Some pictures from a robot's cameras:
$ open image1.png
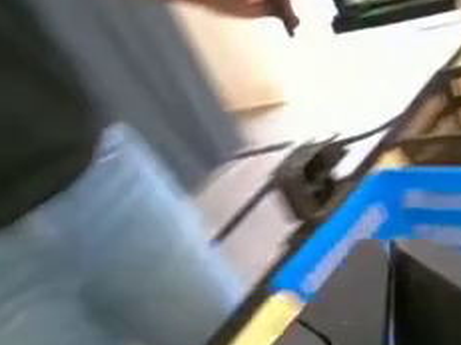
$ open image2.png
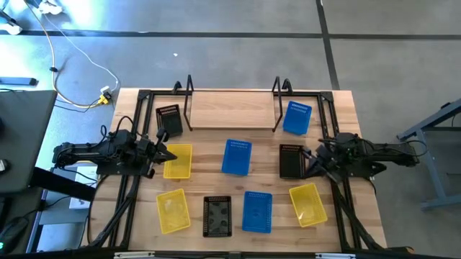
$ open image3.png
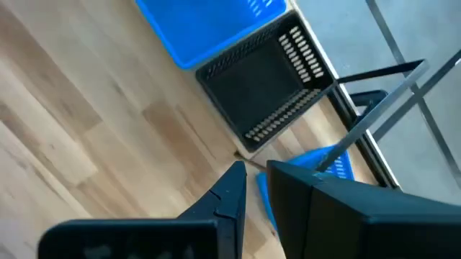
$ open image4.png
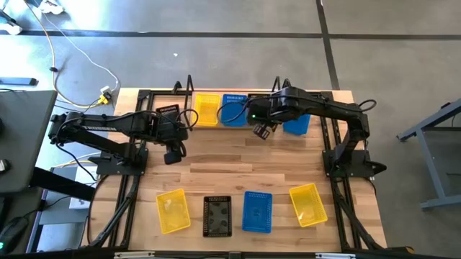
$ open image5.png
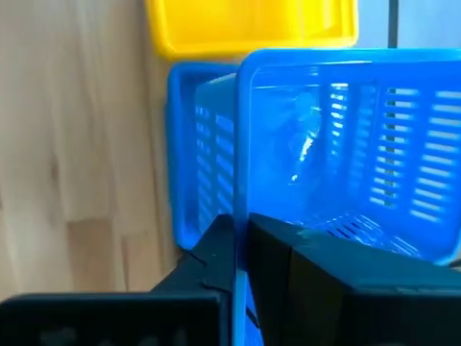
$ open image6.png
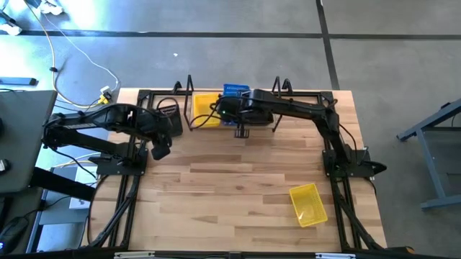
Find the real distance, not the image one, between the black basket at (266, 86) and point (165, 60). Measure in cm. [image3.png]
Roughly 16 centimeters.

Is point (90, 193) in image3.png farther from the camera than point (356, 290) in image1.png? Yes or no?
Yes.

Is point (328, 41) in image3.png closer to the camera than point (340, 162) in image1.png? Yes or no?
No.

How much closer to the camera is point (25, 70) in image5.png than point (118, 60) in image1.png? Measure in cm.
240 centimeters.

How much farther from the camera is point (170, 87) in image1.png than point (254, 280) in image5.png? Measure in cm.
271 centimeters.

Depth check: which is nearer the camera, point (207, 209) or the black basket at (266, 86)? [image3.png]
Point (207, 209).

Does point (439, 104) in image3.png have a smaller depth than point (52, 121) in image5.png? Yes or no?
No.

